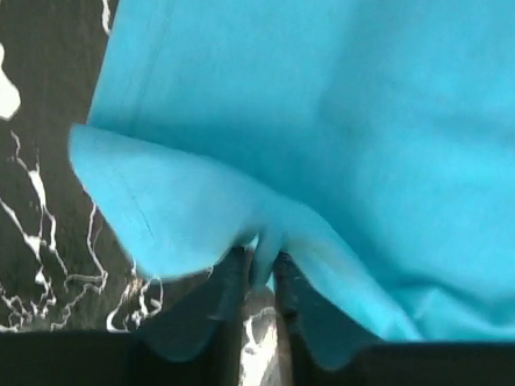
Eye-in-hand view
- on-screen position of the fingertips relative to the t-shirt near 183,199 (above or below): Below
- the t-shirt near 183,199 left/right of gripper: Left
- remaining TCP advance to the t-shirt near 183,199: 0.017 metres
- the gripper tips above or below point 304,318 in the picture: Above
